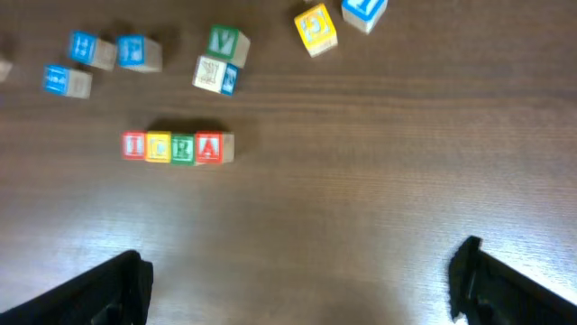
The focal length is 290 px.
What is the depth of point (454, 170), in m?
0.28
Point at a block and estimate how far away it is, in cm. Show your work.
Position in the image: (313, 22)
Edges: (301, 38), (332, 22)
Size in pixels = √((332 - 301)² + (38 - 22)²) = 35 px
Real size ≈ 3.0 cm
Distance from the camera = focal length × real size / size in pixels = 290 × 3.0 / 35 = 24.9 cm
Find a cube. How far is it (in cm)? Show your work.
Position in the image: (67, 81)
Edges: (64, 96), (69, 68)
Size in pixels = √((69 - 64)² + (96 - 68)²) = 28 px
Real size ≈ 3.2 cm
Distance from the camera = focal length × real size / size in pixels = 290 × 3.2 / 28 = 33.1 cm
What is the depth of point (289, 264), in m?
0.33
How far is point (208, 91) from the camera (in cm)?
32.9
